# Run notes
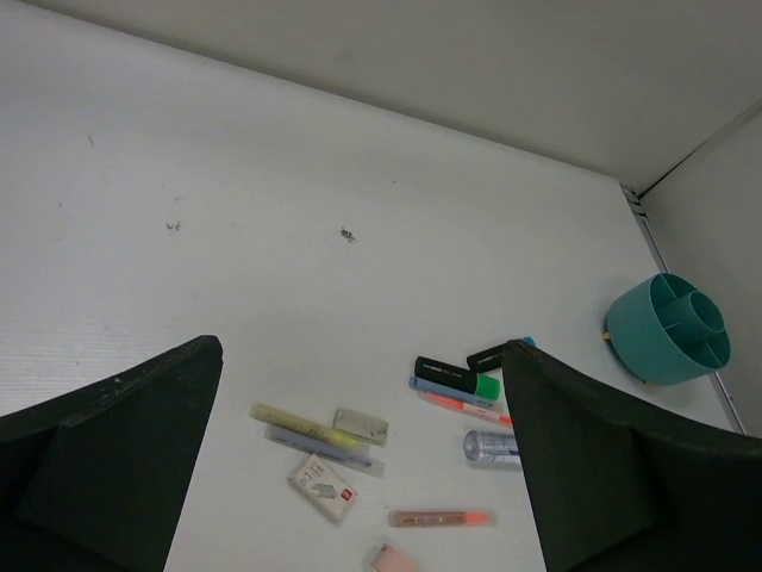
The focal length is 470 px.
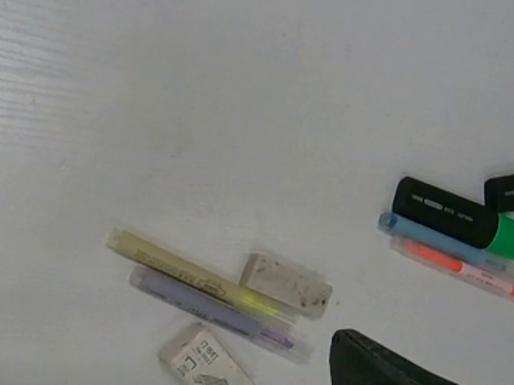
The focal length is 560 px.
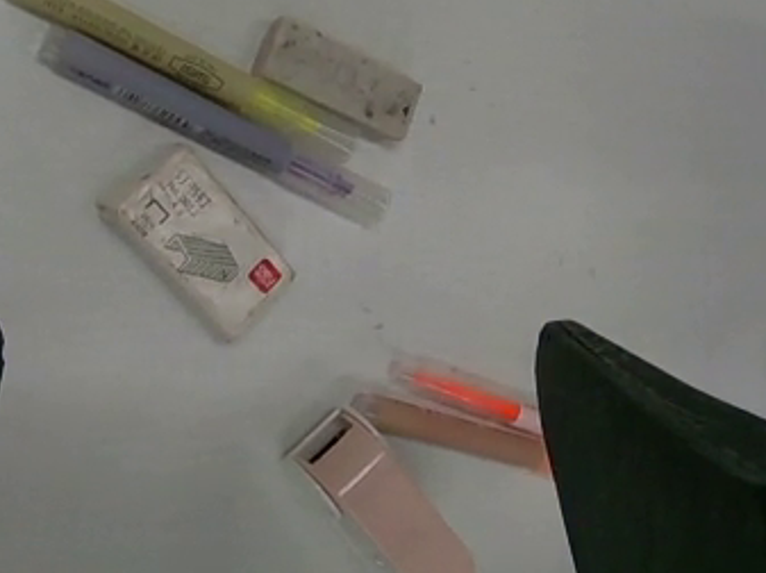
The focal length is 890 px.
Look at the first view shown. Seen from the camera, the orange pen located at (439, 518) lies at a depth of 44.3 cm.
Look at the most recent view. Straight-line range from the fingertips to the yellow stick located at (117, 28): 13.3 cm.
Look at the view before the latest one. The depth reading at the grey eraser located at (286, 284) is 32.1 cm.
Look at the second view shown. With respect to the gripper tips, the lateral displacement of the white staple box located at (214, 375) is 2.4 cm to the right.
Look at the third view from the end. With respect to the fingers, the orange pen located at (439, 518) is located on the right.
